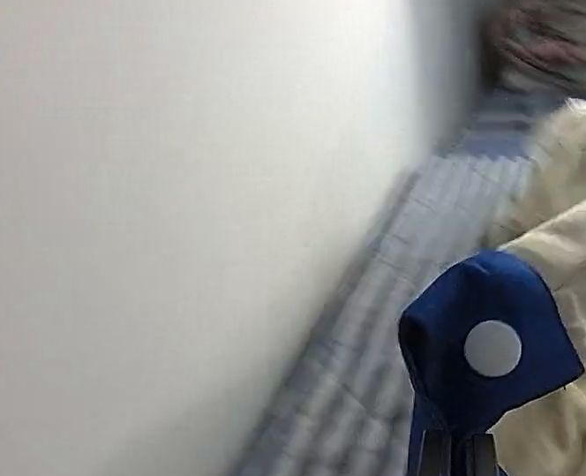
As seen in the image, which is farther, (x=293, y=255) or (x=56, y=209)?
(x=293, y=255)

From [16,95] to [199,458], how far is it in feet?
0.79

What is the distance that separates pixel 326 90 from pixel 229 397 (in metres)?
0.30

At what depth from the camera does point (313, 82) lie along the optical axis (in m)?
0.48

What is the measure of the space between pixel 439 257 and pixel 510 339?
36.9 centimetres

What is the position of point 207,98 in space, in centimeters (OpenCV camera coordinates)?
(-5.9, -9.0, 34.7)

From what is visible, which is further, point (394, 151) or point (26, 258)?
point (394, 151)

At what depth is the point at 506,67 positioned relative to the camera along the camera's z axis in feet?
4.08

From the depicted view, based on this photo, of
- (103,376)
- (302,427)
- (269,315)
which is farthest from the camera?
(269,315)

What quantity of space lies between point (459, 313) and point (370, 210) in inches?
19.48

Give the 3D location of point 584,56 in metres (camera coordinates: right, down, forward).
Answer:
(0.671, -0.467, 1.139)

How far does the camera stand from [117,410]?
276 millimetres

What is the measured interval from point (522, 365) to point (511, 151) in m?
0.74

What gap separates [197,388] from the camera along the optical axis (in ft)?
1.11

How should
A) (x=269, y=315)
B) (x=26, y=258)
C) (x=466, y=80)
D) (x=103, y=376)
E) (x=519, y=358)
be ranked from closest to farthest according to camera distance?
(x=519, y=358) → (x=26, y=258) → (x=103, y=376) → (x=269, y=315) → (x=466, y=80)

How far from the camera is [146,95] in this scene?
0.29 meters

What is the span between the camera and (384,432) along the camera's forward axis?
306 mm

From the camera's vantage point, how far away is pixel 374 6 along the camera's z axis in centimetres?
61.4

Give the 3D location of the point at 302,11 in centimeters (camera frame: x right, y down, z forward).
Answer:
(-0.2, -19.8, 45.4)

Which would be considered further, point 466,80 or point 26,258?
point 466,80

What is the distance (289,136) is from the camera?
448 millimetres

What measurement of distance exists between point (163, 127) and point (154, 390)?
14.9 cm

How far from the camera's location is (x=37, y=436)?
0.23 metres
